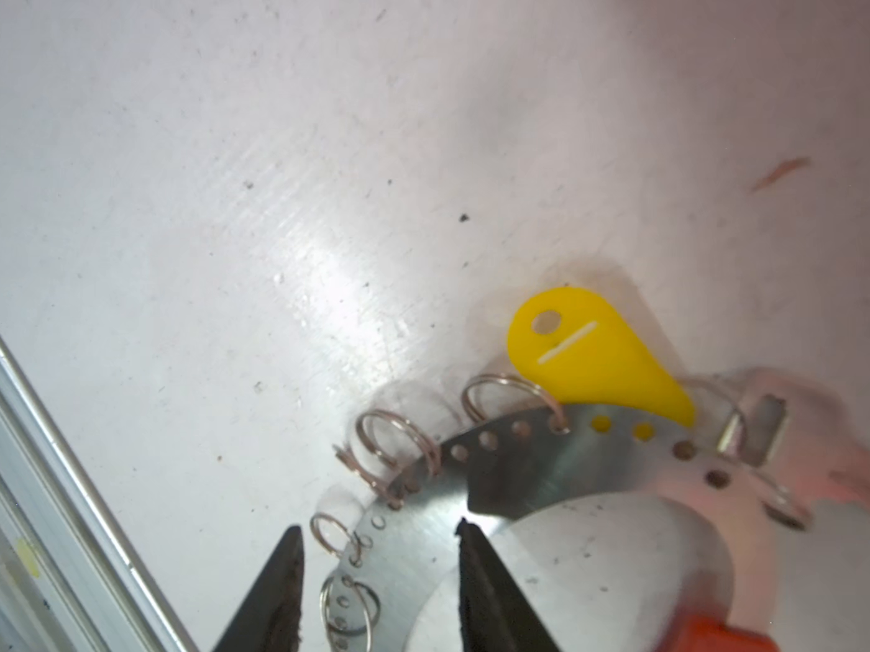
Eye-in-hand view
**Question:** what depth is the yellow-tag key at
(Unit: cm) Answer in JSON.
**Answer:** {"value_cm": 8.7}

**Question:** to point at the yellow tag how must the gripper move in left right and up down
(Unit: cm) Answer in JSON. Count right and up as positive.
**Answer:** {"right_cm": 4.8, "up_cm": 3.9}

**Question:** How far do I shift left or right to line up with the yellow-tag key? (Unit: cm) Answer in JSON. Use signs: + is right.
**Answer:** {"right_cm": 9.7}

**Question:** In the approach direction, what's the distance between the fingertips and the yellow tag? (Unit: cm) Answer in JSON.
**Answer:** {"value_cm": 1.2}

